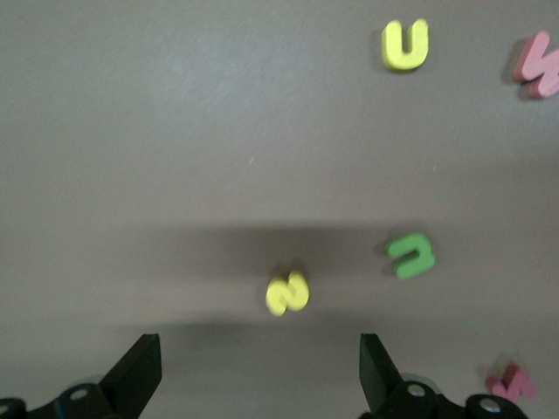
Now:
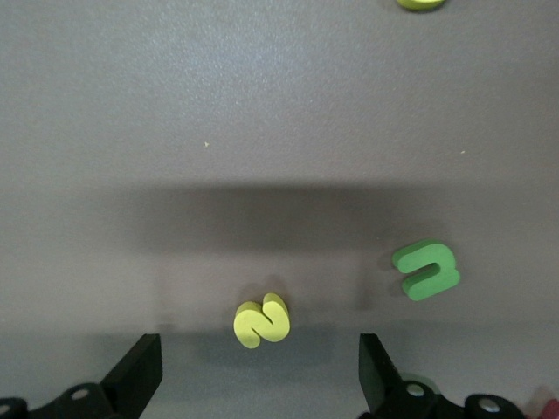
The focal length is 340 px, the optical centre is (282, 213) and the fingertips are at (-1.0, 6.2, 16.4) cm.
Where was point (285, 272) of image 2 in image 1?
[305, 255]
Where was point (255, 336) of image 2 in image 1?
[281, 306]
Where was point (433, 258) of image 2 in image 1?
[414, 246]
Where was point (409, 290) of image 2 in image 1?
[397, 271]
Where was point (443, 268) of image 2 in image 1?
[422, 253]
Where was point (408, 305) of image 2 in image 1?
[396, 284]
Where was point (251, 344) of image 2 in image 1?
[278, 312]
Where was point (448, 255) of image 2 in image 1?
[426, 243]
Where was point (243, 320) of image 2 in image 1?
[273, 293]
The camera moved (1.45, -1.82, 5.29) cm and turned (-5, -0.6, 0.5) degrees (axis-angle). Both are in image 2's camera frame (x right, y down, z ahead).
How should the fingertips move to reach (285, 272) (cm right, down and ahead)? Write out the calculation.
Same point in image 1: (305, 255)
Lens distortion: small
With the camera's turn undone = (305, 255) rotated by (5, 0.6, -0.5) degrees = (309, 225)
Disparity in y = 225 - 272 = -47 px
Pixels from centre = 225 - 213 = 12 px
Depth = (focal length × move down - pixels from centre × move ahead) / disparity = (340 × (-1.82) - 12 × 5.29) / (-47) = (-618.8 - 63.48) / (-47) = -682.28 / (-47) = 14.5 cm
Right of the camera = (x - centre x) × depth / focal length = (285 - 282) × 14.5 / 340 = 0.1 cm
Down from the camera = (y - centre y) × depth / focal length = (272 - 213) × 14.5 / 340 = 2.5 cm
From the fingertips = (right, down, depth) - fingertips = (0.1, 2.5, 14.5) - (-1.0, 6.2, 16.4) = (1.1, -3.7, -1.9) cm
If I closed now, would that point be between the fingertips? no
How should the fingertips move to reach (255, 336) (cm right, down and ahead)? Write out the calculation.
Same point in image 1: (281, 306)
Lens distortion: small
With the camera's turn undone = (281, 306) rotated by (5, 0.6, -0.5) degrees = (285, 275)
Disparity in y = 275 - 336 = -61 px
Pixels from centre = 275 - 213 = 62 px
Depth = (focal length × move down - pixels from centre × move ahead) / disparity = (340 × (-1.82) - 62 × 5.29) / (-61) = (-618.8 - 327.98) / (-61) = -946.78 / (-61) = 15.5 cm
Right of the camera = (x - centre x) × depth / focal length = (255 - 282) × 15.5 / 340 = -1.2 cm
Down from the camera = (y - centre y) × depth / focal length = (336 - 213) × 15.5 / 340 = 5.6 cm
From the fingertips = (right, down, depth) - fingertips = (-1.2, 5.6, 15.5) - (-1.0, 6.2, 16.4) = (-0.2, -0.6, -0.9) cm
If I closed now, would that point be between the fingertips? yes
